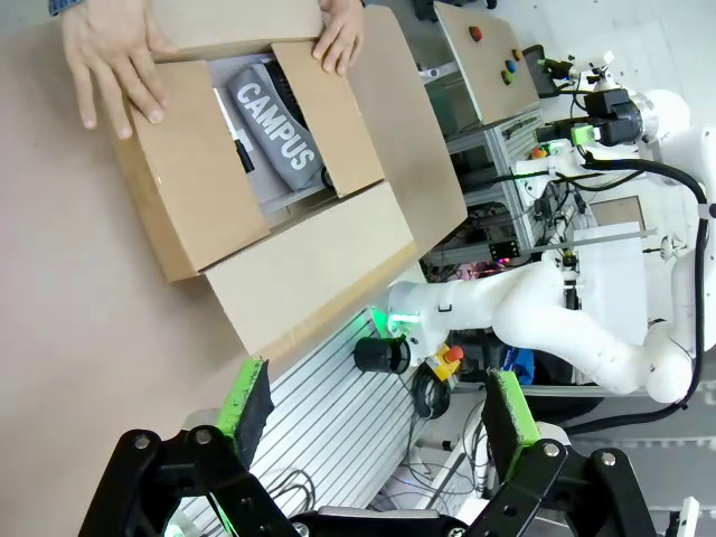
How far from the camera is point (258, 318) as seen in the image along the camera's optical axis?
1.430 feet

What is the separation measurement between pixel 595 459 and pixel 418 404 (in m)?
1.000

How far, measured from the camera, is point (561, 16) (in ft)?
7.481

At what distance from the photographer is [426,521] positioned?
0.254 feet

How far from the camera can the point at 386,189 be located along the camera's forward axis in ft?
2.055

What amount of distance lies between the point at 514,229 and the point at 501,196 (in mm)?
303

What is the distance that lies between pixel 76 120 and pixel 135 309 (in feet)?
0.822

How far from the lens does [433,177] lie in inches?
36.73

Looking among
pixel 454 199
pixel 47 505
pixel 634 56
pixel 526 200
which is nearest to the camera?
pixel 47 505

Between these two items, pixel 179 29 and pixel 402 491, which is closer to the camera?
pixel 179 29

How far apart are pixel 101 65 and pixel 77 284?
0.243 m

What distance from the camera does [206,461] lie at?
8.7 centimetres

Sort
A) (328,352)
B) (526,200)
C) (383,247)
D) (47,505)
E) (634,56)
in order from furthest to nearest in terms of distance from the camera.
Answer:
(634,56) → (526,200) → (328,352) → (383,247) → (47,505)

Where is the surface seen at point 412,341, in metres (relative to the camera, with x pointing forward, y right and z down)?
(0.976, 0.132, 0.164)

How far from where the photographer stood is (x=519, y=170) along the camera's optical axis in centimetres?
174.5

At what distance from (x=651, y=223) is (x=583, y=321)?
2.860 metres

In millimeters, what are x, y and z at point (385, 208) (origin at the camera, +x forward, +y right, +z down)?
(617, 42, -101)

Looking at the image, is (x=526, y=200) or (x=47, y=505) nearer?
(x=47, y=505)

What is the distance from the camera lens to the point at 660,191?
8.308 feet

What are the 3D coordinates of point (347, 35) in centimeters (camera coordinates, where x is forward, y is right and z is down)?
(53.7, -1.6, -35.9)

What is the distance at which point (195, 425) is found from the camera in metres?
0.103

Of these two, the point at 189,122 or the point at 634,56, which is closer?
the point at 189,122

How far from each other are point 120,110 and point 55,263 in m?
0.190
